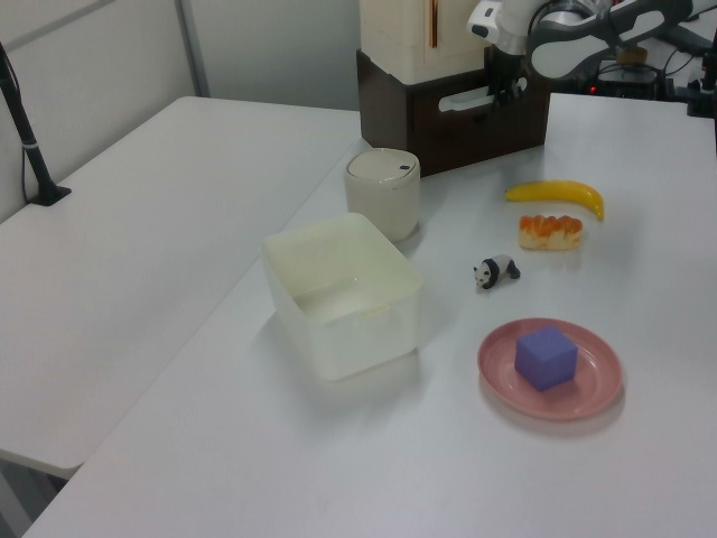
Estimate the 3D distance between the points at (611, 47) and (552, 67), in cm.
9.3
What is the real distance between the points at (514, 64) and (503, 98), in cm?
8.8
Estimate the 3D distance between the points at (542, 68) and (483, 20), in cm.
18.4
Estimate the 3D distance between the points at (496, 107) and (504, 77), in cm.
9.0
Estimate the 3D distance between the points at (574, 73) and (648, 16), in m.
0.150
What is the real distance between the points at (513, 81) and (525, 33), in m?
0.130
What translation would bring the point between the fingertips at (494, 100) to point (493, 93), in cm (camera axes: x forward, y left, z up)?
-0.2, 0.3, 1.3
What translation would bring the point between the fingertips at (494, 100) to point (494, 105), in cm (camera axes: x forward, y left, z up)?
-1.6, 0.3, -1.5
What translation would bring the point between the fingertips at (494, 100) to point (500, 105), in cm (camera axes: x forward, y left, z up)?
-1.9, -0.8, -1.6
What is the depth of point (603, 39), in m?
1.024
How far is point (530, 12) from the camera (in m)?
1.136
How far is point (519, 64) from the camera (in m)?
1.260
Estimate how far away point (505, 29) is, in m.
1.189
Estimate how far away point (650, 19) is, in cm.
97.3
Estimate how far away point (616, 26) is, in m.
1.001
